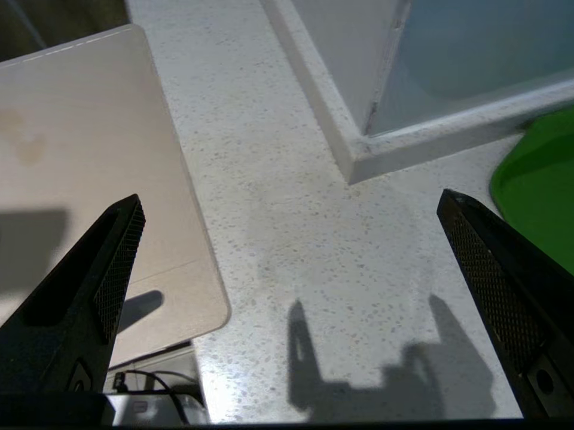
farthest of point 526,375 and point 43,211	Point 43,211
farthest of point 252,21 and point 74,196	Point 252,21
farthest of point 363,19 and point 256,64	Point 256,64
estimated depth of point 292,227	14 in
point 43,211–point 256,64 distance	11 in
d(point 526,375, point 292,227)	10 in
